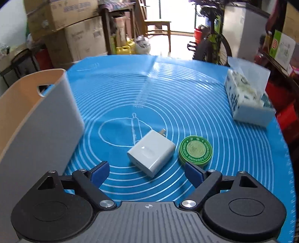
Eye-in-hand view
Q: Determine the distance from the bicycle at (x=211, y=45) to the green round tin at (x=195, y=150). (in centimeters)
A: 61.5 cm.
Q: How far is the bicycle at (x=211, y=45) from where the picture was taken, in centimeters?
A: 53.1 cm.
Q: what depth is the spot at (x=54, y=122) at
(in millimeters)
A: 145 mm.
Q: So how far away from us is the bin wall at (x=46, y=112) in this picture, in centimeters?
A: 12.9 cm.
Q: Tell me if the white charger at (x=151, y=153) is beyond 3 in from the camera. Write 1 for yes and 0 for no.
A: 1
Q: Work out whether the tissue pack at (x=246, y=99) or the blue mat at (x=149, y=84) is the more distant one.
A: The blue mat.
